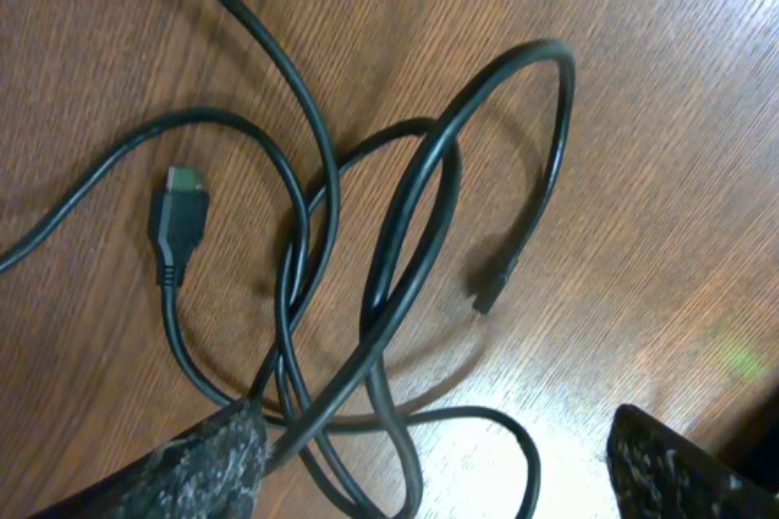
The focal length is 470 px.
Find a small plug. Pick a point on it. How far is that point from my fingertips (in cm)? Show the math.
Where the fingertips would meet: pixel (441, 426), depth ≈ 9.5 cm
Small plug: pixel (178, 201), depth ≈ 18.6 cm
Forward = object depth - fingertip depth = 18.6 - 9.5 = 9.1 cm
Right of the fingertips ≈ -10.6 cm
Down from the fingertips ≈ -5.7 cm
Distance = √(forward² + right² + down²) = √(9.1² + (-10.6)² + (-5.7)²) = 15.1 cm
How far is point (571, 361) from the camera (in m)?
0.24
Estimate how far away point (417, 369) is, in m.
0.24
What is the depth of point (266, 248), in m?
0.21
